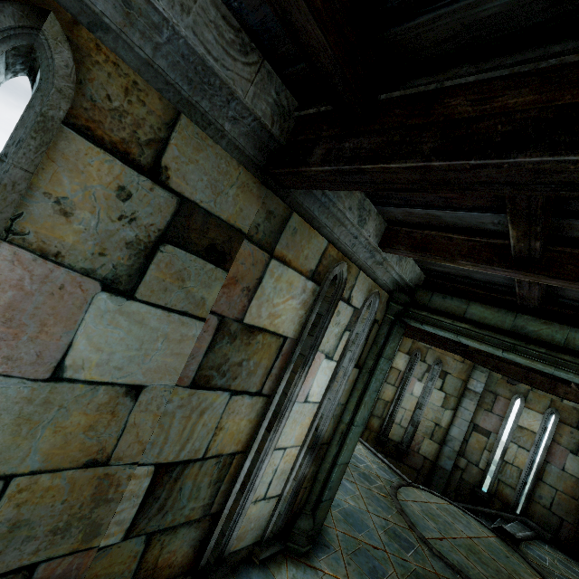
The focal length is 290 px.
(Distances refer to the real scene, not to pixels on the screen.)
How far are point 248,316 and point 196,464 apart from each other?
140 cm

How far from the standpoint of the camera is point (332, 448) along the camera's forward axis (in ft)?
13.8

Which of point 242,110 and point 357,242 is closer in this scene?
point 242,110

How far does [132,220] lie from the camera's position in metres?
1.73

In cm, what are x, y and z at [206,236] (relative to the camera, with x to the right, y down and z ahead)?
(-60, -38, 209)

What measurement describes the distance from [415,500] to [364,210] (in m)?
7.78

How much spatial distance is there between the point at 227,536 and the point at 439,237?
3.89 m

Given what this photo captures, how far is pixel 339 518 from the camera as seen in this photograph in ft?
16.9

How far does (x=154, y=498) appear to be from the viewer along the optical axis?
236cm

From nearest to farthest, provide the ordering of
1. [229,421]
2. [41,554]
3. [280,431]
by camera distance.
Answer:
[41,554], [229,421], [280,431]

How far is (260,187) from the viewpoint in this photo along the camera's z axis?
2.29 m

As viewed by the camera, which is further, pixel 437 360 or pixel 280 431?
pixel 437 360

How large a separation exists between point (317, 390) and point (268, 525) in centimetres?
178

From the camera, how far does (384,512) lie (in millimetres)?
6047

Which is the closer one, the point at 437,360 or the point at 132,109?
the point at 132,109

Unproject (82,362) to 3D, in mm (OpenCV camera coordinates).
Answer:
(-1248, 440, 1748)

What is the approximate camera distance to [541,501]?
28.9 ft

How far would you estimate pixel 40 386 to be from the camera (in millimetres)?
1633

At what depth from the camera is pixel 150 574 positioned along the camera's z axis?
2539 mm

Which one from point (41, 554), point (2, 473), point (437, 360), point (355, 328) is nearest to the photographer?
point (2, 473)

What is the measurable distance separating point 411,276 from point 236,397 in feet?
9.83

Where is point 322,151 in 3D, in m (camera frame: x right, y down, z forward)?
(0.21, -0.88, 1.84)

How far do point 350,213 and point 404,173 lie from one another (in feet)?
4.51
